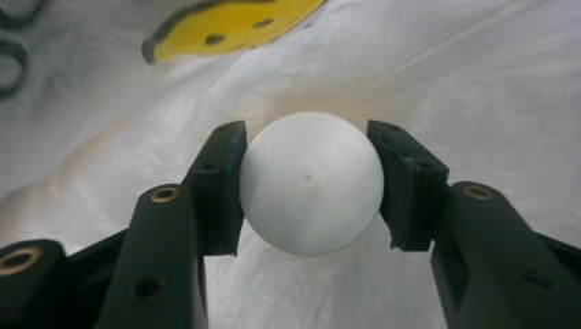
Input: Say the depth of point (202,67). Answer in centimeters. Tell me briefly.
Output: The z-distance from the camera to point (202,67) is 30.9cm.
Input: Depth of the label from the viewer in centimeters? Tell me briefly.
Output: I can't see the label here.
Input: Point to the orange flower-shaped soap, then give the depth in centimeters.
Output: I can't see the orange flower-shaped soap here.
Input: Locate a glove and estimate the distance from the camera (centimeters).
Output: I can't spot any glove.
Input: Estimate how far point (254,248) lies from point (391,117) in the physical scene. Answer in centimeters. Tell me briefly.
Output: A string stretched from point (391,117) to point (254,248) would measure 12.5cm.
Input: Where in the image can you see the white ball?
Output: (311,185)
